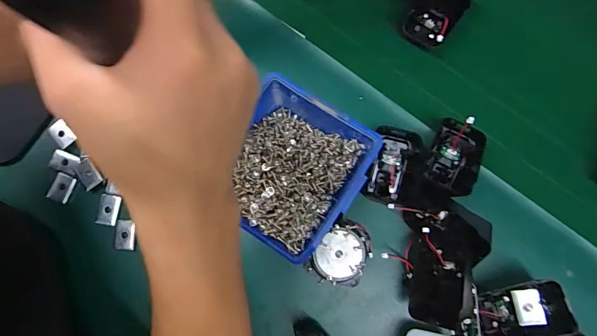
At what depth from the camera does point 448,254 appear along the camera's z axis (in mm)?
314

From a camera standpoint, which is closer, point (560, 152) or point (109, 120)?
point (109, 120)

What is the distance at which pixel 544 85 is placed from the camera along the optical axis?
1.224ft

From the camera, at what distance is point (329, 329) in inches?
13.18

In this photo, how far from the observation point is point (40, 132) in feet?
1.228

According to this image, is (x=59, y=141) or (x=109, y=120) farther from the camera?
(x=59, y=141)

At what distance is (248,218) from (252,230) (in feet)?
0.035

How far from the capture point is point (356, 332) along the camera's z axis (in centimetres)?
33.4

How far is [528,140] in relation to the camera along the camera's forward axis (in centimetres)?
36.3

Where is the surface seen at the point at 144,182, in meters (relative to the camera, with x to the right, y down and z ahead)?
(-0.068, 0.006, 0.169)

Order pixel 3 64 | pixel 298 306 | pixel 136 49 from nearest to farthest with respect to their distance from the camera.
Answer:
pixel 136 49 < pixel 3 64 < pixel 298 306

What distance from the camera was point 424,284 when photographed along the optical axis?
1.042ft

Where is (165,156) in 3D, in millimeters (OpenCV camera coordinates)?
(-57, -5, 162)

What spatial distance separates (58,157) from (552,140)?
1.561ft

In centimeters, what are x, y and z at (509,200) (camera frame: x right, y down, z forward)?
(19.1, 2.9, 34.4)

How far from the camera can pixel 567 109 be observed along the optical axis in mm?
367

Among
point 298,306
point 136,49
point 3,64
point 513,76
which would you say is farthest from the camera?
point 513,76

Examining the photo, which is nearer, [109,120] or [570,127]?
[109,120]

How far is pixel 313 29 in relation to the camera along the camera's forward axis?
0.400m

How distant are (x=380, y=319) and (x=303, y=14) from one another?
1.012 feet

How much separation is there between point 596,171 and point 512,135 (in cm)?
8.0

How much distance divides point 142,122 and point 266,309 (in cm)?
23.7

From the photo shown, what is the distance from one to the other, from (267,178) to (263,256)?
0.249 feet
